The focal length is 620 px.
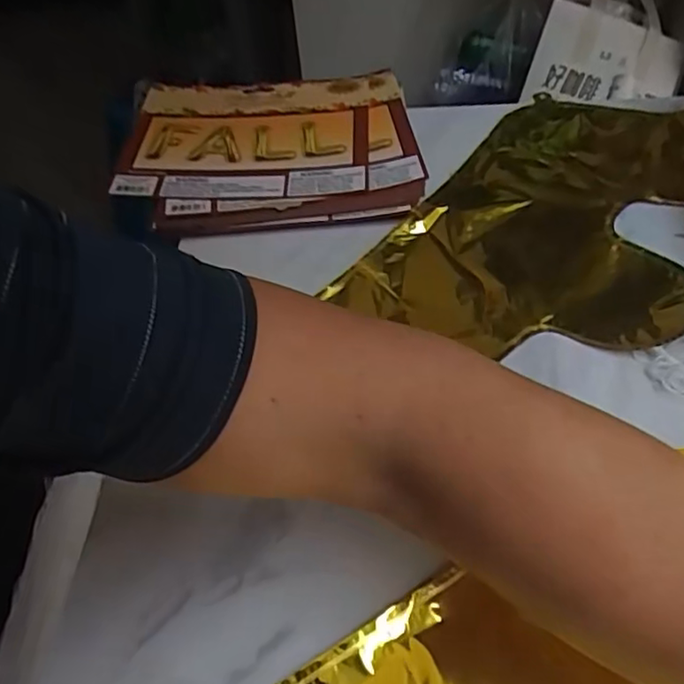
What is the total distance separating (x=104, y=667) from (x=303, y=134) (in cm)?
38.3

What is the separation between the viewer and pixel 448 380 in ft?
0.681

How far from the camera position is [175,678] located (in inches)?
10.70

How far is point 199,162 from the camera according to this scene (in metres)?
0.477

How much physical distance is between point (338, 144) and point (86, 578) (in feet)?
1.138

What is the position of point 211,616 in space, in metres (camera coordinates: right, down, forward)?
(-0.060, 0.126, 0.287)

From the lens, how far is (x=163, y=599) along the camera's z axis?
0.294 meters

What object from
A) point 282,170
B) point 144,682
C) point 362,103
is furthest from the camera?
point 362,103

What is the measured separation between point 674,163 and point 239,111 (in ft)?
1.158

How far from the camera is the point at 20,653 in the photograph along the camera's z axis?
433 millimetres

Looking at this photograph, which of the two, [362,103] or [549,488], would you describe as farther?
[362,103]

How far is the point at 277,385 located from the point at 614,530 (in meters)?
0.110

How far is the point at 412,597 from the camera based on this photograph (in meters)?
0.281

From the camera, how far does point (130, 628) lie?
0.288 m

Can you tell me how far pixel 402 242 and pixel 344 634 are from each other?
0.826 ft

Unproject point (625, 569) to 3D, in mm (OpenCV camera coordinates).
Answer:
(82, 66, 179)

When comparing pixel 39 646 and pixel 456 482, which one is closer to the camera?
pixel 456 482

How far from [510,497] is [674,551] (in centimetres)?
4.7

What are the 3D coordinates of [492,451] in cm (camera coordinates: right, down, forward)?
(4.8, 3.5, 19.8)

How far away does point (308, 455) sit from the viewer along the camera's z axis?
21.0cm

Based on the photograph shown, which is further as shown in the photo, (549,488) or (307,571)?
(307,571)

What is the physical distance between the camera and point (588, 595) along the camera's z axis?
7.32 inches

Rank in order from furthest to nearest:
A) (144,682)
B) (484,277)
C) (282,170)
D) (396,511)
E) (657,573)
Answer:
(282,170) > (484,277) > (144,682) > (396,511) > (657,573)
